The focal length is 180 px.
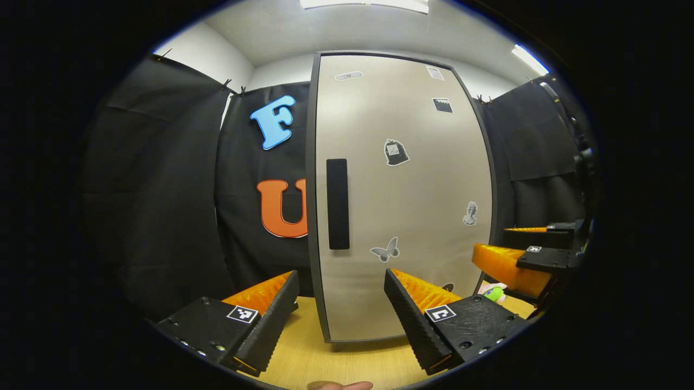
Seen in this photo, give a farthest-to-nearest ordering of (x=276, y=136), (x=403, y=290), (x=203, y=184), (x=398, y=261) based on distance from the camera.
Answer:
(x=276, y=136) > (x=203, y=184) > (x=398, y=261) > (x=403, y=290)

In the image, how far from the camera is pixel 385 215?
0.262 m

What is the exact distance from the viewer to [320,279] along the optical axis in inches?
10.36

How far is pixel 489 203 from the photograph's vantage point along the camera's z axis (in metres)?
0.261

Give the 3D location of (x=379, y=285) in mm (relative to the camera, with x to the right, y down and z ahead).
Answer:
(59, 175, 259)

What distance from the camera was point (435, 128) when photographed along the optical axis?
0.270 m

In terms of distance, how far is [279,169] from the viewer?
2.433 ft

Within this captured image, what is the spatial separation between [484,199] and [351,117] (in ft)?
1.021

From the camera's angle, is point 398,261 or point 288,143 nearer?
point 398,261

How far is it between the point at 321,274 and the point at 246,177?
2.229 feet

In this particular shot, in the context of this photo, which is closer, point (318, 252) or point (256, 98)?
point (318, 252)

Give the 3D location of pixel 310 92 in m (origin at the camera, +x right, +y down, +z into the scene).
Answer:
(-0.066, -0.227, 0.274)

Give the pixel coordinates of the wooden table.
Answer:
(309, 355)

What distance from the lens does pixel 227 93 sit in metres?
0.651

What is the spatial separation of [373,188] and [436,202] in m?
0.112

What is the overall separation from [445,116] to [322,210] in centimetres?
31.6

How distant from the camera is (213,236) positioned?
62.9cm

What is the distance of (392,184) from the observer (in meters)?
0.264

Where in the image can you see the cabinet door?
(404,200)
